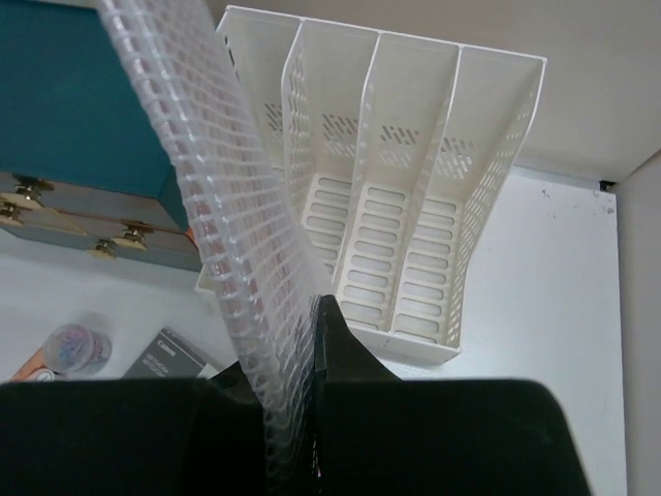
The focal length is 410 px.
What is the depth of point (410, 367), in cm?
54.3
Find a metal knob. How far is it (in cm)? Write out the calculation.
Pixel: (104, 248)
Edges: (87, 250), (114, 250)
Size in the image = 114 - 87 = 27 px
True size ≈ 3.6 cm
Depth = focal length × true size / size in the image = 410 × 3.6 / 27 = 54.7 cm
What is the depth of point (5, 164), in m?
0.392
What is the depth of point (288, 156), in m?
0.458
